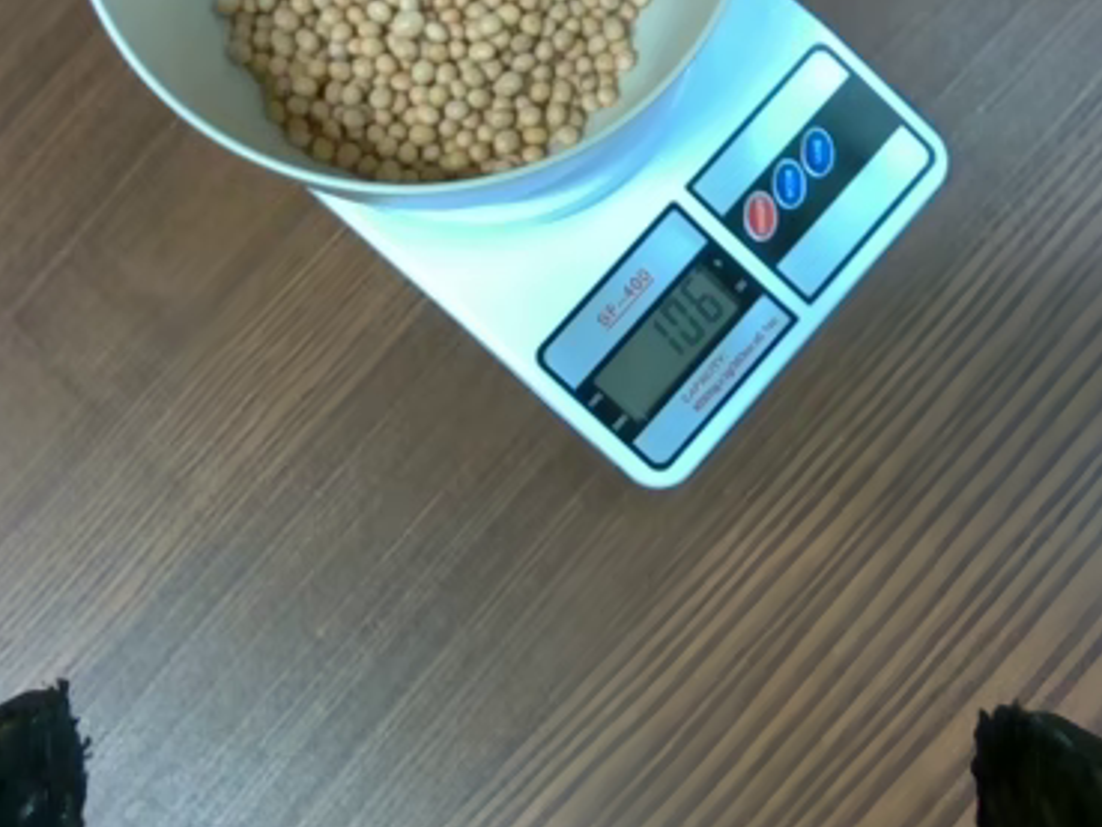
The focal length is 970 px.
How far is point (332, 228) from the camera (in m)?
0.327
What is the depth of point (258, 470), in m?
0.319
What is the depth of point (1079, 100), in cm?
33.4
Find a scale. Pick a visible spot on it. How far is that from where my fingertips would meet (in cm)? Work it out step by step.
Where the fingertips would meet: at (545, 752), depth ~ 9.5 cm
Scale: at (649, 297), depth ~ 30.6 cm
Ahead = object depth - fingertip depth = 30.6 - 9.5 = 21.1 cm
Right of the fingertips ~ 3.1 cm
Down from the fingertips ~ -6.9 cm
Total distance = sqrt(ahead**2 + right**2 + down**2) = sqrt(21.1**2 + 3.1**2 + (-6.9)**2) = 22.4 cm
